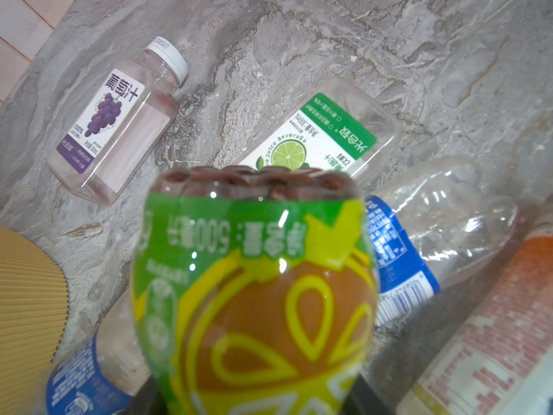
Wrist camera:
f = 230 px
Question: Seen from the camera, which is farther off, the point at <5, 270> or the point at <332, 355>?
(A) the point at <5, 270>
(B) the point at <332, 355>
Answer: (A)

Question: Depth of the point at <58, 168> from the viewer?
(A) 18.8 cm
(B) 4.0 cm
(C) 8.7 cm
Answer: (A)

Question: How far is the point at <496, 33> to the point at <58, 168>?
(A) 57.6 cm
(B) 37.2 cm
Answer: (B)

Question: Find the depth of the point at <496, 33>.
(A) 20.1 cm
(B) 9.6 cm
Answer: (A)

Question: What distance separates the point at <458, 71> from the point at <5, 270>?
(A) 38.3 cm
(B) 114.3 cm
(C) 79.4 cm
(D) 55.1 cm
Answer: (A)

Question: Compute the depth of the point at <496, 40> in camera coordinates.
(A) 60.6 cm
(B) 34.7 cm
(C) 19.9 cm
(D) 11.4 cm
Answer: (C)

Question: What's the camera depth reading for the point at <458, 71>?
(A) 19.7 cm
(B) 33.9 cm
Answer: (A)

